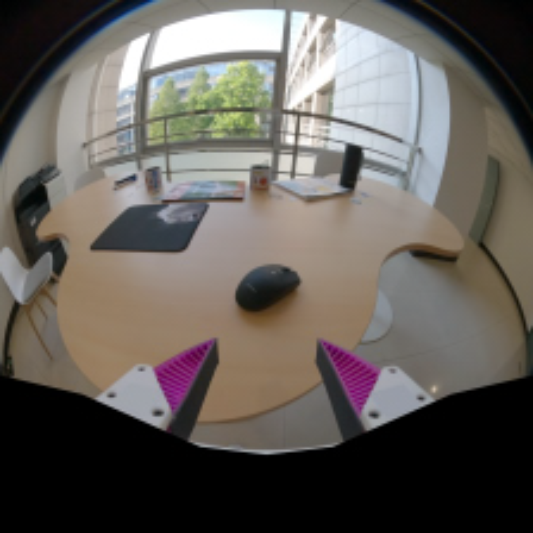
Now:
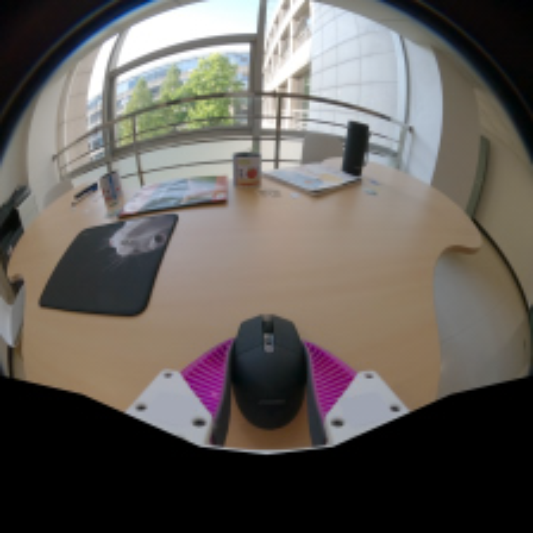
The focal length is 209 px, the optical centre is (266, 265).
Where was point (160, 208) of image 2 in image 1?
[195, 198]
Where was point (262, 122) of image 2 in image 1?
[282, 137]
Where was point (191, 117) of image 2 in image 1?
[217, 123]
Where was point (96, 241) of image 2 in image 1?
[145, 213]
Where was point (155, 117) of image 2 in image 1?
[184, 122]
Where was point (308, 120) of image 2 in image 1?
[323, 138]
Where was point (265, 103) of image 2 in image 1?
[285, 119]
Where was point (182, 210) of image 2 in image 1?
[211, 201]
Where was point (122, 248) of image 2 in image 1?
[168, 219]
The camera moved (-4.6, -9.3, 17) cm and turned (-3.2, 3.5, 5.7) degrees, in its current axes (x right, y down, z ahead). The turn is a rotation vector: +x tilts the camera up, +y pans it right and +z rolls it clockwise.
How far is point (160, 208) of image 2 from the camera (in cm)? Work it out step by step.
Same point in image 1: (195, 198)
Lens distortion: too large to triangulate
Depth by eye ≈ 41.5 cm
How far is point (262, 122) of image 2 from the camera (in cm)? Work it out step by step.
Same point in image 1: (282, 137)
Lens distortion: too large to triangulate
Depth by eye ≈ 147.9 cm
